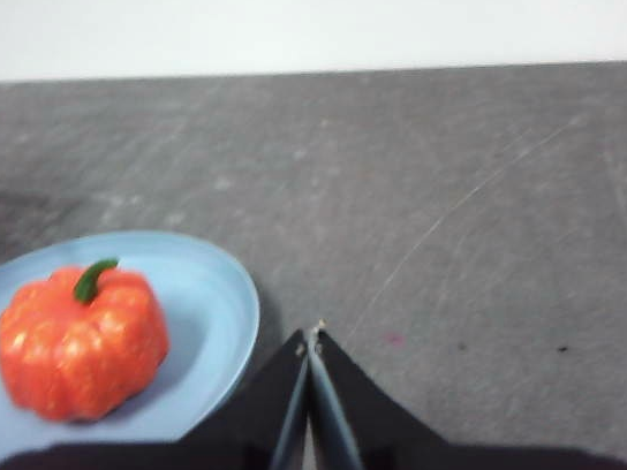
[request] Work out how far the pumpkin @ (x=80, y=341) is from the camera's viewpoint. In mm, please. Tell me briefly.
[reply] The z-distance from the camera to the pumpkin @ (x=80, y=341) is 232 millimetres.
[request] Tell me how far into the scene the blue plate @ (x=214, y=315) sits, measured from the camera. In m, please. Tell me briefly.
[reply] The depth of the blue plate @ (x=214, y=315) is 0.317 metres.
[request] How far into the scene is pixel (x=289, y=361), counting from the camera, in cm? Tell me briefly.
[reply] The z-distance from the camera to pixel (x=289, y=361) is 10.7 centimetres.
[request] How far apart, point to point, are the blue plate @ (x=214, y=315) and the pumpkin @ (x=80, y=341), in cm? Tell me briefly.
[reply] distance from the blue plate @ (x=214, y=315) to the pumpkin @ (x=80, y=341) is roughly 9.6 centimetres
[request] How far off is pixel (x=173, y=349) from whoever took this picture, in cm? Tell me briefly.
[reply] Pixel (x=173, y=349) is at a depth of 29.8 centimetres.
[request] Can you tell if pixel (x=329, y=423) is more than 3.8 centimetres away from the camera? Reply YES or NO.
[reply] YES
